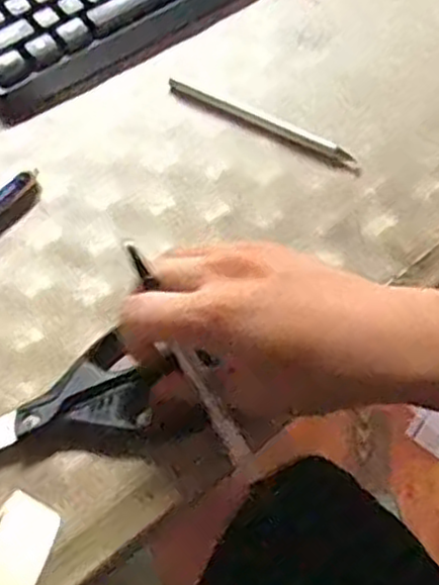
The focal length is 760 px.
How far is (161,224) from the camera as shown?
0.443 metres

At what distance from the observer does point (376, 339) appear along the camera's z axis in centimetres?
32.3

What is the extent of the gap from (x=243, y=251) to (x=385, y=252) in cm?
13.5

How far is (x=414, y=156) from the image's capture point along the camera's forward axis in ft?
1.610

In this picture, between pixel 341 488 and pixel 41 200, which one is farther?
pixel 341 488

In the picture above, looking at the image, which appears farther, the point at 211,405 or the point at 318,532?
the point at 318,532

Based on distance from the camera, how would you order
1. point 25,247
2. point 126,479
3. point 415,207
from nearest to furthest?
point 126,479 → point 25,247 → point 415,207

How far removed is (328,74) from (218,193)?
0.428ft

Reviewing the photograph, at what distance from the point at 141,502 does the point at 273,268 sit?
0.421ft

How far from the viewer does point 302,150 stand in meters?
0.479

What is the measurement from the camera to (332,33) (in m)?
0.540

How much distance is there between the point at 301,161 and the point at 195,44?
0.398ft

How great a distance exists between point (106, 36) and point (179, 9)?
59mm

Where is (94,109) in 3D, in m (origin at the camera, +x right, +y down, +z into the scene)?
(-0.081, -0.118, 0.484)

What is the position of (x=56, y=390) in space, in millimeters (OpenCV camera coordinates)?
(-81, 49, 372)

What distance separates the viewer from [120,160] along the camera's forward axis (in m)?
0.466

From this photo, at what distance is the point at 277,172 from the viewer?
0.467 metres

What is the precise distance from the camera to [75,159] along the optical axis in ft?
1.518

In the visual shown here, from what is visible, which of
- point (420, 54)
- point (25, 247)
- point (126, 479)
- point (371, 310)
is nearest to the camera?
point (371, 310)

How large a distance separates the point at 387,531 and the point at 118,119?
0.364 metres

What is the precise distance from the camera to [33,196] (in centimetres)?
44.2

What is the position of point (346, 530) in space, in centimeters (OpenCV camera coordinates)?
(9.5, 18.0, 58.3)

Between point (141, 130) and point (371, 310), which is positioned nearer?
point (371, 310)
